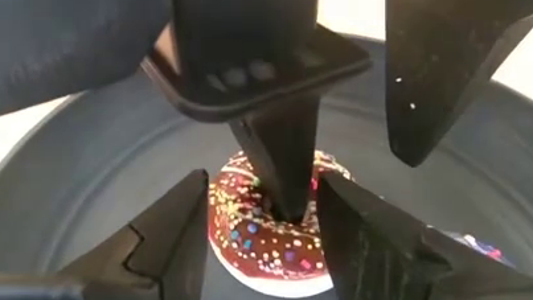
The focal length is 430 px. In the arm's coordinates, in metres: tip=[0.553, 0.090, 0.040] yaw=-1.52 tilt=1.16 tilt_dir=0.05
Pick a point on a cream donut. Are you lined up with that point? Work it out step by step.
Cream donut: at (266, 249)
Where the gripper would land if lowered vertically: (262, 202)
Offset right in the picture ~ 0.002 m
Offset up in the picture ~ -0.004 m
Picture right, in the arm's axes = (cos(yaw), sin(yaw)) = (cos(-1.52), sin(-1.52)) = (0.051, -0.999)
Picture up, in the arm's axes = (-sin(yaw), cos(yaw)) = (0.999, 0.051)
Move = offset right * picture right + offset up * picture up = 0.002 * (0.051, -0.999) + (-0.004) * (0.999, 0.051) = (-0.004, -0.002) m
Target = tip + move = (0.553, 0.090) + (-0.004, -0.002) = (0.549, 0.088) m
Length of the move = sqrt((-0.004)**2 + (-0.002)**2) = 0.004 m
Lined up (within 0.02 m)? 0.004 < 0.02, so yes
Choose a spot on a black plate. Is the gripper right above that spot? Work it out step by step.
Black plate: at (519, 184)
Where the gripper would land if lowered vertically: (262, 202)
Offset right in the picture ~ 0.084 m
Offset up in the picture ~ 0.020 m
Picture right, in the arm's axes = (cos(yaw), sin(yaw)) = (cos(-1.52), sin(-1.52)) = (0.051, -0.999)
Picture up, in the arm's axes = (-sin(yaw), cos(yaw)) = (0.999, 0.051)
Move = offset right * picture right + offset up * picture up = 0.084 * (0.051, -0.999) + 0.020 * (0.999, 0.051) = (0.024, -0.083) m
Target = tip + move = (0.553, 0.090) + (0.024, -0.083) = (0.577, 0.007) m
Length of the move = sqrt(0.024**2 + (-0.083)**2) = 0.086 m
Lined up (within 0.02 m)? 0.086 >= 0.02, so no
